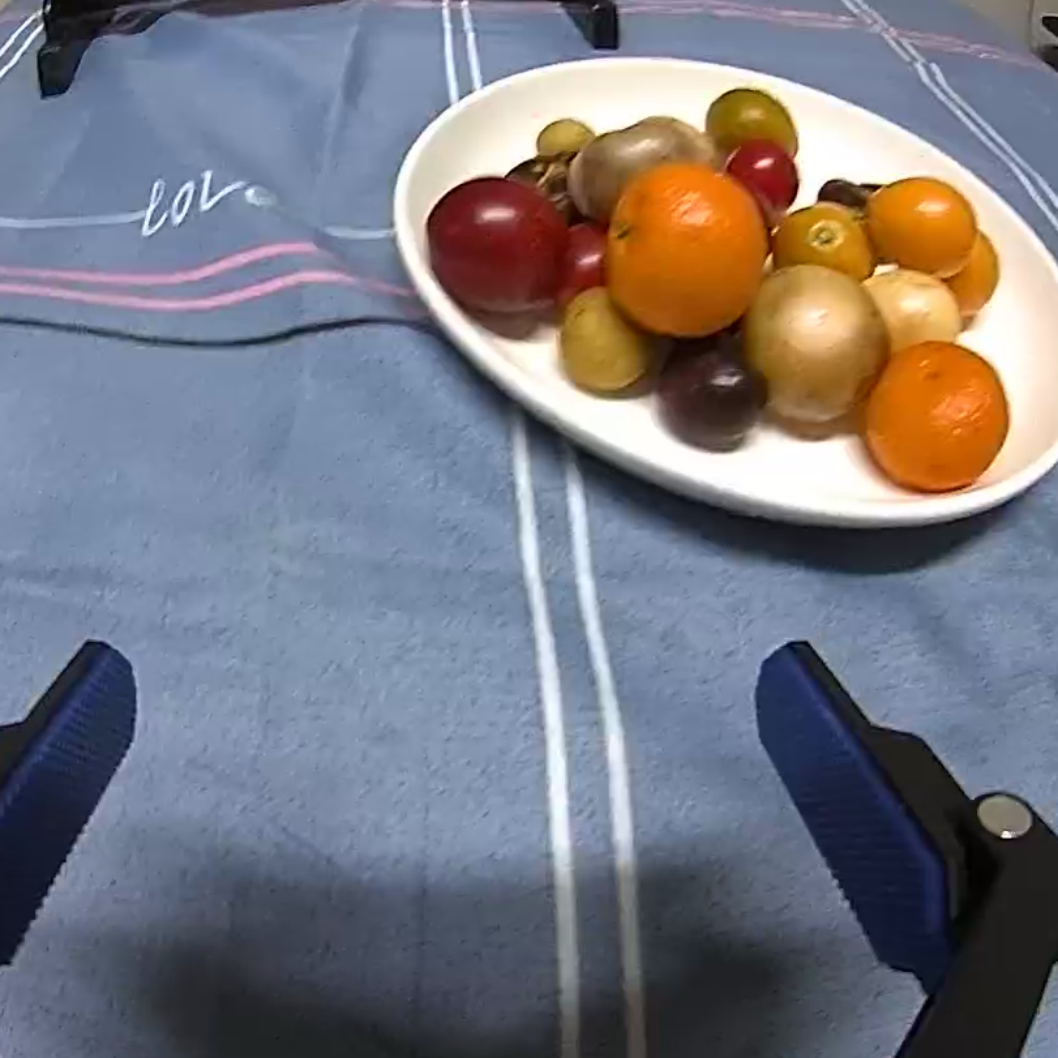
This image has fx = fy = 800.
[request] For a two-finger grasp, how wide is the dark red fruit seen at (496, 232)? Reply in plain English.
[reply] The dark red fruit seen at (496, 232): about 3.9 centimetres.
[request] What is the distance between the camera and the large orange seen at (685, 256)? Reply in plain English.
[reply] Somewhere near 19.0 centimetres.
